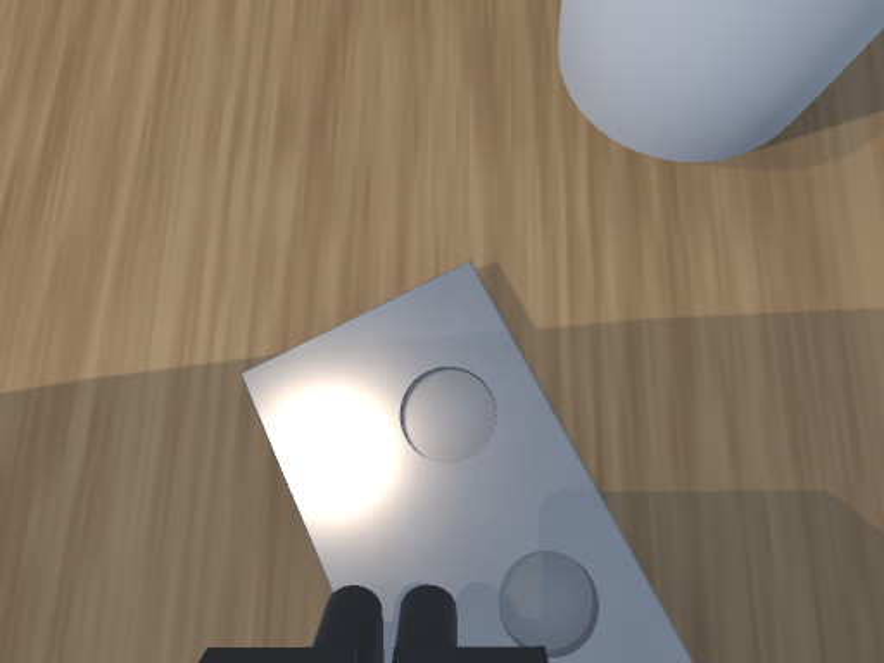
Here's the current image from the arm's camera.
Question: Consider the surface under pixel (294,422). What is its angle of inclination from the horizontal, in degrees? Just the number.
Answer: 0

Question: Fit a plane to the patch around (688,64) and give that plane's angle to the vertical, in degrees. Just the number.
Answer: 2

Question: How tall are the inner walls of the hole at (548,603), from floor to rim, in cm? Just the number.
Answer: 0.7

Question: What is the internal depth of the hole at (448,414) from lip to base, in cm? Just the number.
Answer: 0.3

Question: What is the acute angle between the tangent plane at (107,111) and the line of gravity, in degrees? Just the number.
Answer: 90

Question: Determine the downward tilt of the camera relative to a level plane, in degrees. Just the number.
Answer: 75

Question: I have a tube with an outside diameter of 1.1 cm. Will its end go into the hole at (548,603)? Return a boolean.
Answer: true

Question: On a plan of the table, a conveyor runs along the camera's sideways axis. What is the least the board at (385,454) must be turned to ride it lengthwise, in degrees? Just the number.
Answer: 63

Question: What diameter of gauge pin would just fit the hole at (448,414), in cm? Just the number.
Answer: 2.2

